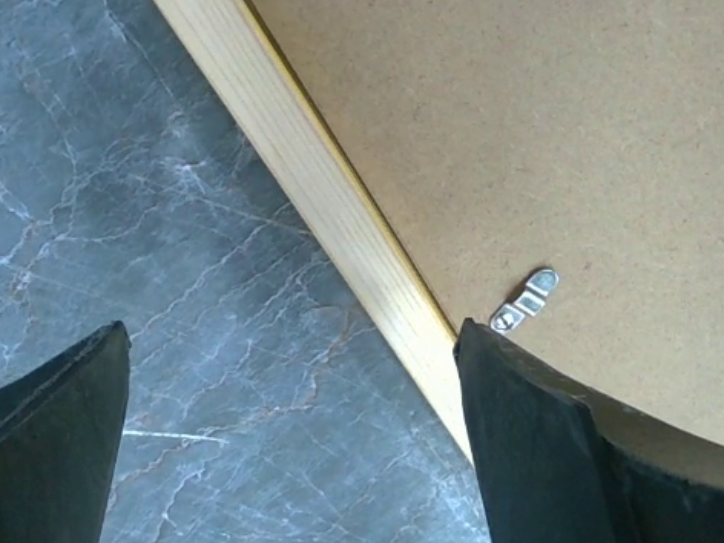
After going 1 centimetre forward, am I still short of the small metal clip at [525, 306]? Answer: Yes
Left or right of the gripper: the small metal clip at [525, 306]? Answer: right
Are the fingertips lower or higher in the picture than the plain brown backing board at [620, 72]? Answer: Lower
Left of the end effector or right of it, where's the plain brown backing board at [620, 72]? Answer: right
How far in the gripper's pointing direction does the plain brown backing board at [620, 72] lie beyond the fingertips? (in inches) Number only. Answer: 2.2
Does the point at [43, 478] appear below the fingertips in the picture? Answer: Yes
